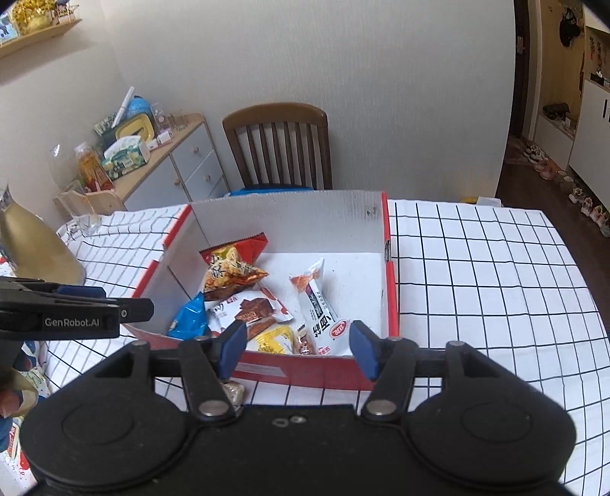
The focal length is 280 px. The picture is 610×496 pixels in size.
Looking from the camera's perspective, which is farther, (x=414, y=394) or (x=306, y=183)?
(x=306, y=183)

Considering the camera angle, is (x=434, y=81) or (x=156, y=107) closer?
(x=434, y=81)

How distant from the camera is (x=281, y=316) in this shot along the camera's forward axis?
337mm

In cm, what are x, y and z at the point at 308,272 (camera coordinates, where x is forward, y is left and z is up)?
(33.0, -1.0, -1.4)

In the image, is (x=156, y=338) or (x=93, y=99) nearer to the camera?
(x=156, y=338)

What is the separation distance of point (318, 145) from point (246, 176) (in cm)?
37.1

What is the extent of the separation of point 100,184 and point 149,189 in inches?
6.31

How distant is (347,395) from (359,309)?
11.1cm

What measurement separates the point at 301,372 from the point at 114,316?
0.163 metres

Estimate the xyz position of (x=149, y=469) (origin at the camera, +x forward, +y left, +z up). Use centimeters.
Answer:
(3.4, 2.6, -3.7)

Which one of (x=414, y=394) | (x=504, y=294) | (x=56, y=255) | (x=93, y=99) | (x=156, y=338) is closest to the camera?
(x=156, y=338)

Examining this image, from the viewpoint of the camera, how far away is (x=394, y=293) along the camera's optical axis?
0.753 ft

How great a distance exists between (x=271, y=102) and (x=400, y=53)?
52.2cm

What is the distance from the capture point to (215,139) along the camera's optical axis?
111.2 centimetres

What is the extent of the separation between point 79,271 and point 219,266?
388 millimetres

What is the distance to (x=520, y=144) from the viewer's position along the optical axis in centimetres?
194.0

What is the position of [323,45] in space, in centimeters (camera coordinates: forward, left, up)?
(77.6, -8.4, 74.1)

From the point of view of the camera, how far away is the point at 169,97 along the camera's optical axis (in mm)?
971

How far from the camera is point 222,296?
358 millimetres

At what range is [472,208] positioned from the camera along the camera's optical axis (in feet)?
1.420

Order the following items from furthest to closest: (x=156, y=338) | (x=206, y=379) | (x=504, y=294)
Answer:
(x=504, y=294) > (x=156, y=338) > (x=206, y=379)

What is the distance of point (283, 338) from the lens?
0.302 metres

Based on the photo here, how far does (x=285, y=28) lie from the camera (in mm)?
741
